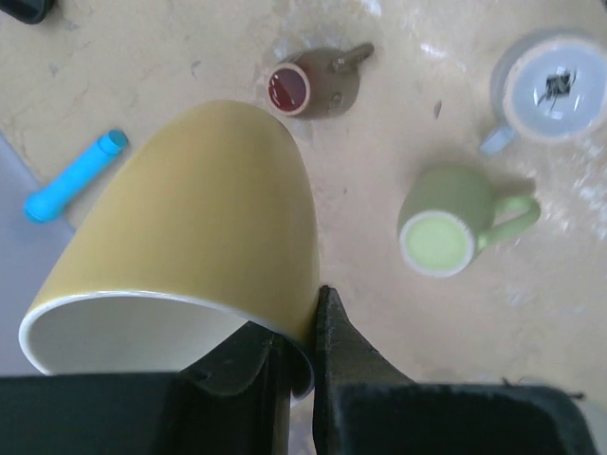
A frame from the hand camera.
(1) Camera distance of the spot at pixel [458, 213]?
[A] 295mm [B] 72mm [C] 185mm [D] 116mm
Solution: [A] 295mm
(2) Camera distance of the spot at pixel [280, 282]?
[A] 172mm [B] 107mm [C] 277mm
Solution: [B] 107mm
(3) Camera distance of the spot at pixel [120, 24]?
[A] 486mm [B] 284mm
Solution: [A] 486mm
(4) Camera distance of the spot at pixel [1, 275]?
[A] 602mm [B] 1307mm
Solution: [A] 602mm
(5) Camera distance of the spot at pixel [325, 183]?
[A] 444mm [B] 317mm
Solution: [A] 444mm
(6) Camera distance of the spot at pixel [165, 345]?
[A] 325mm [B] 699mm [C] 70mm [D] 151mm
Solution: [D] 151mm
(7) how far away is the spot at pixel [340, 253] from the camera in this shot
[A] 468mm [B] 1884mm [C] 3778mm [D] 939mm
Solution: [A] 468mm
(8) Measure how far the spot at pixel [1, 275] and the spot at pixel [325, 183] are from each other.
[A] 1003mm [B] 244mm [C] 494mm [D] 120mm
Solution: [C] 494mm
